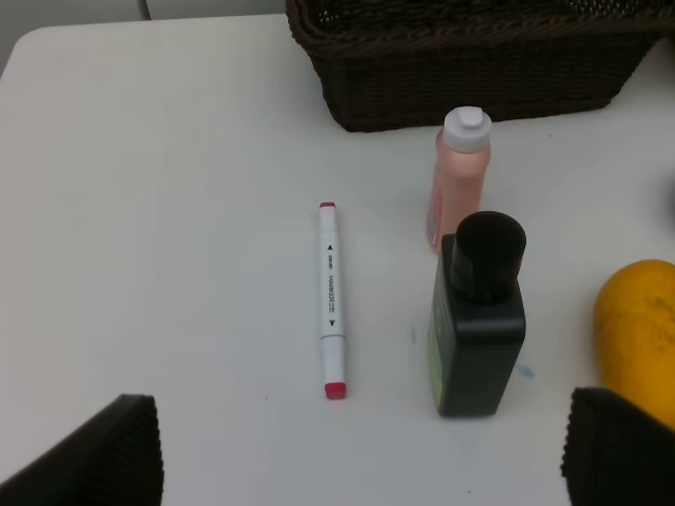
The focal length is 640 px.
Along the tool axis, the marker sits beyond the tool tip by 27 centimeters.
Projected onto the approach axis, the distance from the fingertips to the yellow-orange mango comes to 21 centimeters.
From the end effector fingertips to the pink bottle it is 28 centimeters.
